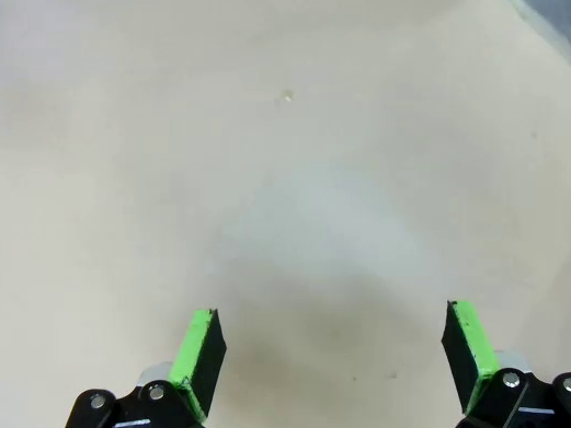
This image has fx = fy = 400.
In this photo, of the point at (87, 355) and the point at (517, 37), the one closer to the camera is the point at (87, 355).
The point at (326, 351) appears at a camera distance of 24 centimeters.
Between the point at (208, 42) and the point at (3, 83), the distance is 17 centimeters.
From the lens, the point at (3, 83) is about 25 centimeters away.
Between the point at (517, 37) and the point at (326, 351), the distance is 29 centimeters.
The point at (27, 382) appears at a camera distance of 23 centimeters.
